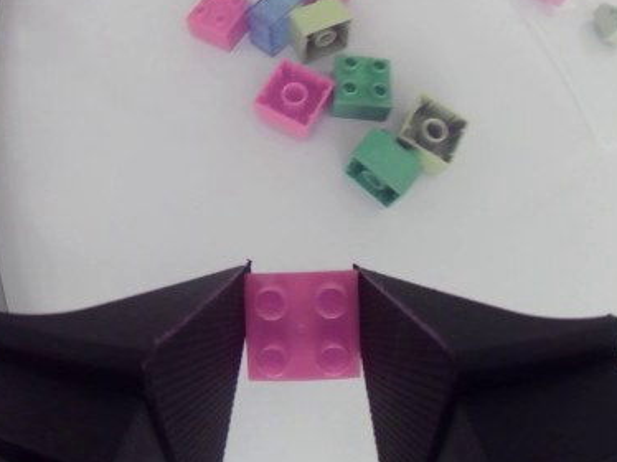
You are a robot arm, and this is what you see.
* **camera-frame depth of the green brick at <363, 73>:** 19.9 cm.
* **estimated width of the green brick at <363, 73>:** 2.9 cm.
